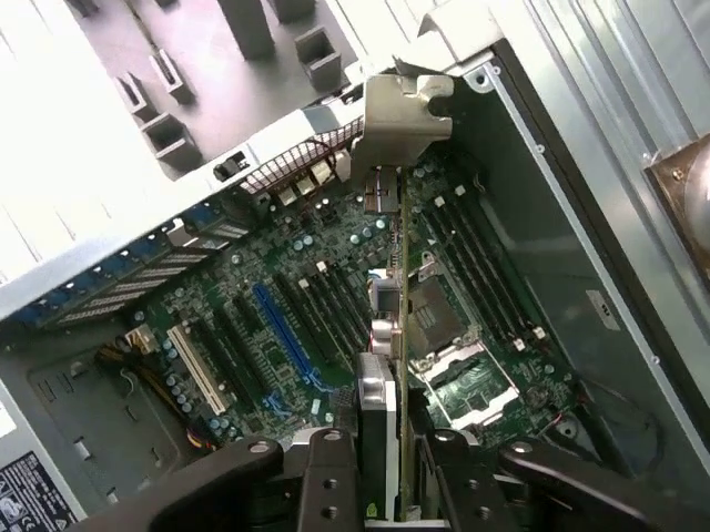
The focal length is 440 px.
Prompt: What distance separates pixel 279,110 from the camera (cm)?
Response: 40.3

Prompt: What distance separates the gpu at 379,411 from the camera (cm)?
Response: 12.6

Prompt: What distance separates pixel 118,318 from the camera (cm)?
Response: 38.7

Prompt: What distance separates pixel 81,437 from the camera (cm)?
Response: 27.8

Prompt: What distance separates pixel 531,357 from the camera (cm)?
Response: 39.7

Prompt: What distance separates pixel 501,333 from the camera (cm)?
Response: 39.3

